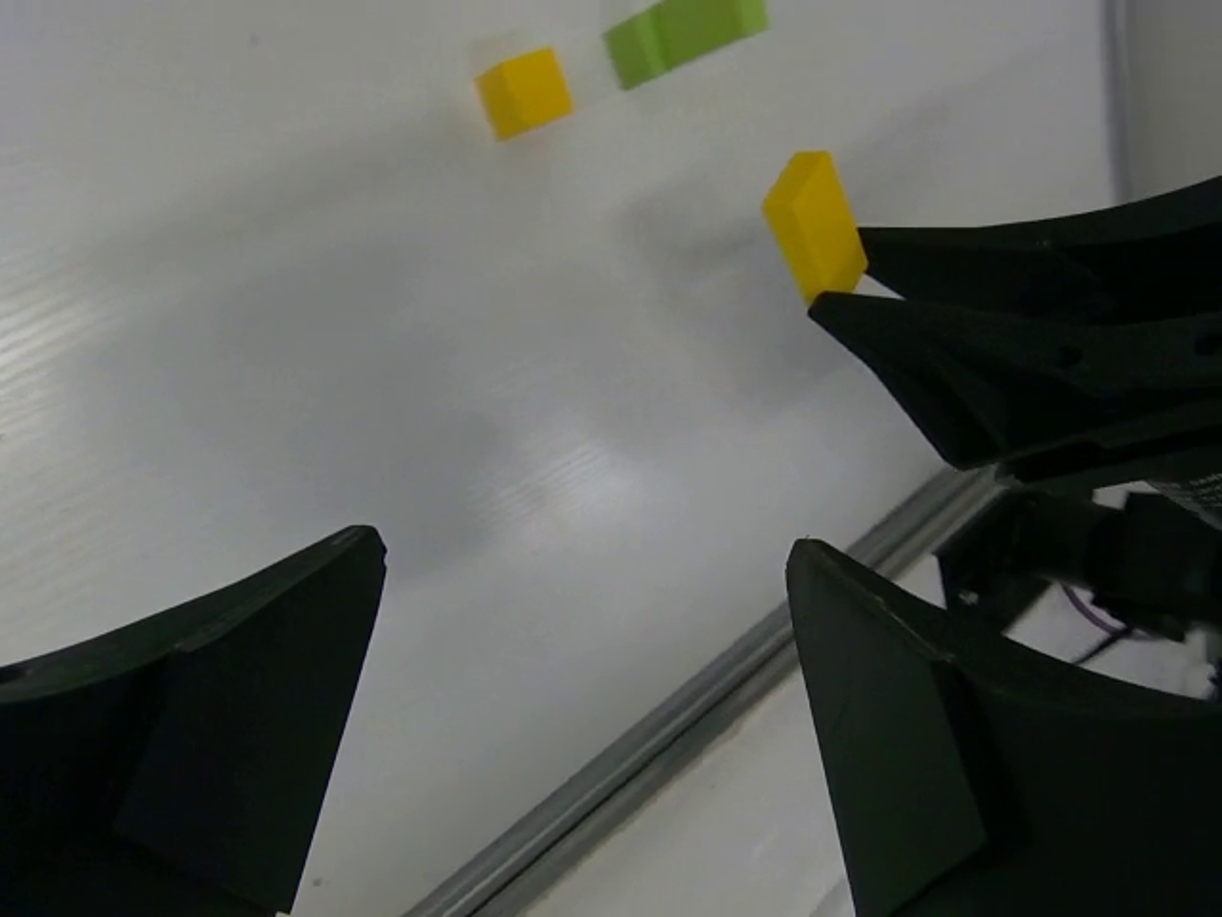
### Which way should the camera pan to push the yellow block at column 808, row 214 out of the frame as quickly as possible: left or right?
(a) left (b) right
a

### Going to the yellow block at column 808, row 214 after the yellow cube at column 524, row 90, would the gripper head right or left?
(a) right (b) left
a

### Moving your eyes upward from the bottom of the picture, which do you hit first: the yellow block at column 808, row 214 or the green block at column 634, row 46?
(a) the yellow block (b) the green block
a

